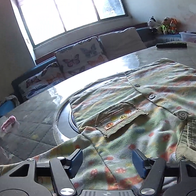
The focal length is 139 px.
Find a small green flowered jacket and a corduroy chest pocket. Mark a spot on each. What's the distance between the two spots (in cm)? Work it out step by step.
Small green flowered jacket: pixel (153, 107), depth ≈ 24.0 cm
Corduroy chest pocket: pixel (119, 120), depth ≈ 23.5 cm
Gap across the image ≈ 6.6 cm
Depth gap = 24.0 - 23.5 = 0.5 cm
Distance = √(gap across the image² + depth gap²) = √(6.6² + 0.5²) = 6.6 cm
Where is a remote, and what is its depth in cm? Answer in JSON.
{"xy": [171, 44], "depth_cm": 56.3}
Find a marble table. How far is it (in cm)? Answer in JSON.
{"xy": [36, 118], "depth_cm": 35.9}
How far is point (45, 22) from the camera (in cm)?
193.1
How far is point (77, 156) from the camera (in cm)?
12.4
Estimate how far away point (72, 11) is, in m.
2.012
